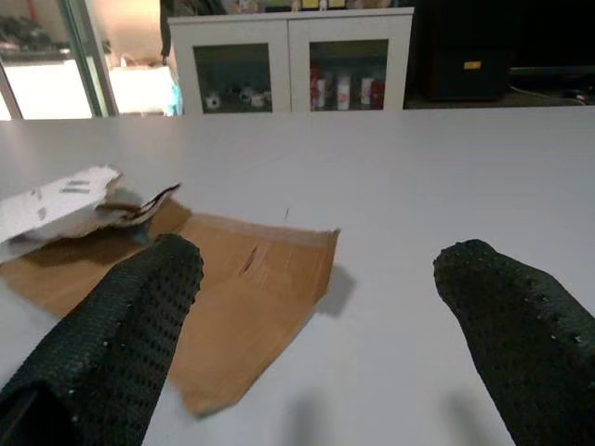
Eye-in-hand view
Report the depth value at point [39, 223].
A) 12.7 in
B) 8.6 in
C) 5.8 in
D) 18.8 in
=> A
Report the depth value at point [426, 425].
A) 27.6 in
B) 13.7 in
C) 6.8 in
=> C
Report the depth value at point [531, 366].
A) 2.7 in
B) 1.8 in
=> A
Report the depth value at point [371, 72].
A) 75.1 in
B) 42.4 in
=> B
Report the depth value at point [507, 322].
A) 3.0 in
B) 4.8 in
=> A
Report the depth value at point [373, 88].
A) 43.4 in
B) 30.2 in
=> A
